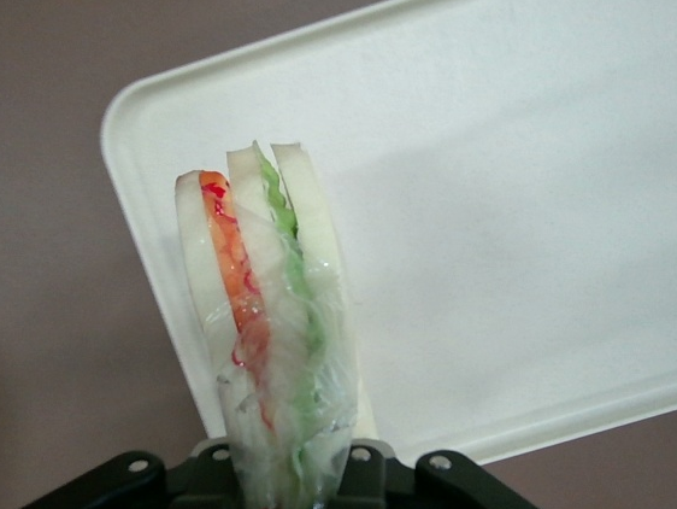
Question: Can you tell how far the tray at [525, 215] is from the camera, in millimeters?
Answer: ~267 mm

Question: between pixel [584, 157] and the sandwich at [263, 323] which is further from camera
Answer: pixel [584, 157]

Question: i need the depth for pixel [634, 233]
[millimeters]
Answer: ~270 mm

Question: What is the direct line distance between the sandwich at [263, 323] and the tray at [525, 215], in millimeters?
Answer: ~190 mm

Question: camera to pixel [200, 224] distance pls
[millimeters]
Answer: ~157 mm

